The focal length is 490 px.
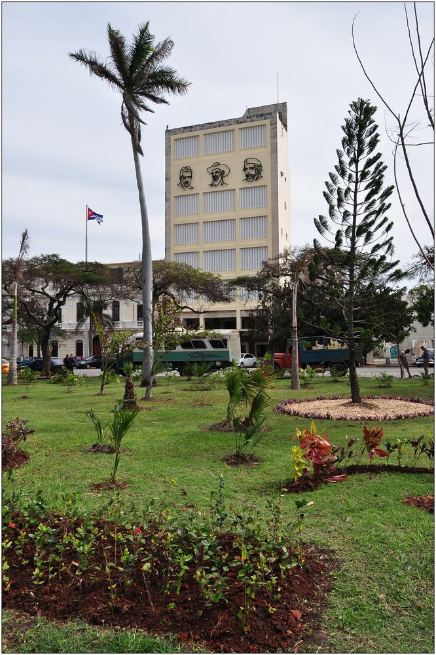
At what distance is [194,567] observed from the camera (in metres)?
3.11

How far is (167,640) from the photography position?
100 inches

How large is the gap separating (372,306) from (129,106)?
10324mm

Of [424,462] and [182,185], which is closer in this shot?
[424,462]

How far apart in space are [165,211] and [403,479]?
47.1m

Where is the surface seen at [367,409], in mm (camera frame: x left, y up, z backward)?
(-3174, -1729, -10484)

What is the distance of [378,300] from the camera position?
1253 centimetres

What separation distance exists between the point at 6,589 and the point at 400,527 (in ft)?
9.48

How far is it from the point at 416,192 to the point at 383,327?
10696mm

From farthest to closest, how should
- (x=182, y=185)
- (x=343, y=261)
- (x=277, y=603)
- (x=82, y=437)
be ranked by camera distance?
(x=182, y=185) → (x=343, y=261) → (x=82, y=437) → (x=277, y=603)

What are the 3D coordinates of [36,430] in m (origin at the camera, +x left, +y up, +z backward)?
(3.17, -1.79, -8.61)

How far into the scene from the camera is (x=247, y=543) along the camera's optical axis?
3318mm

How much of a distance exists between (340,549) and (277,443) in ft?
12.8

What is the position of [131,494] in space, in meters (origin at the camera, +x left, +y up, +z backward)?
(0.84, -1.62, -4.81)

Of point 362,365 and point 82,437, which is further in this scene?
point 362,365

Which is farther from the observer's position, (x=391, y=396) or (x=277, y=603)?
(x=391, y=396)

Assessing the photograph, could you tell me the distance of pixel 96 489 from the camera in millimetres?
4973

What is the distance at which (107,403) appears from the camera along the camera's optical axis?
1246 cm

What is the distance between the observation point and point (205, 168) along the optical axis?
49031 mm

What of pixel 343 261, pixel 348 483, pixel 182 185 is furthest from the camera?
pixel 182 185

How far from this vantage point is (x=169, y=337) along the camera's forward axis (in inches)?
574

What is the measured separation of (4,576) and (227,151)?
4909 centimetres

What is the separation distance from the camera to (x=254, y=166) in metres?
46.8
